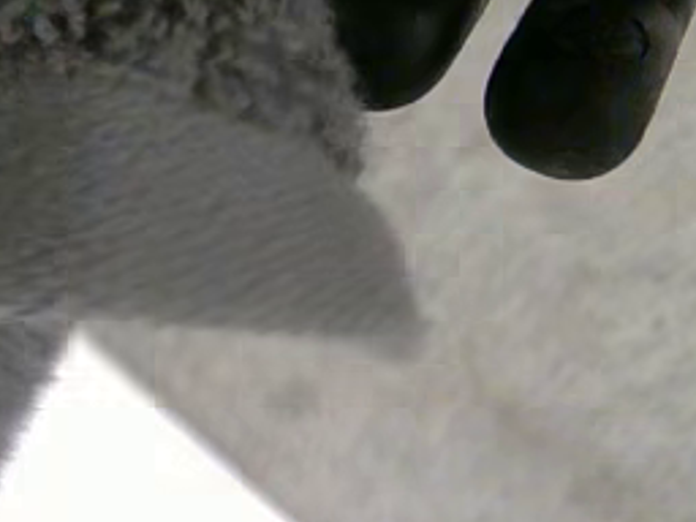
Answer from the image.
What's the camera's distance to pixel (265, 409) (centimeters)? Around 74.2 cm
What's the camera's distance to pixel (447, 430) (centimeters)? Around 70.5 cm
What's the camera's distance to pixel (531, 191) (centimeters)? Around 66.4 cm
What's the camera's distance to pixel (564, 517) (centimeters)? Around 69.1 cm
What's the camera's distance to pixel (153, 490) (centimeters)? Around 67.5 cm
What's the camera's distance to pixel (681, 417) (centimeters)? Around 65.9 cm
